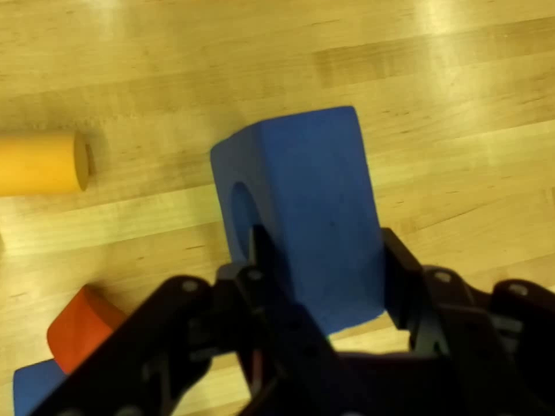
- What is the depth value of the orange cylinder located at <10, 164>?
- 23 cm
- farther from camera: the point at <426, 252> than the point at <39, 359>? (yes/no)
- yes
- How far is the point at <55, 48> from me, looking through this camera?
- 26 cm
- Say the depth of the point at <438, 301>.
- 11 cm
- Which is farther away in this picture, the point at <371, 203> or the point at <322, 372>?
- the point at <371, 203>
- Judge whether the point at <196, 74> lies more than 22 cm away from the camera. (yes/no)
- yes
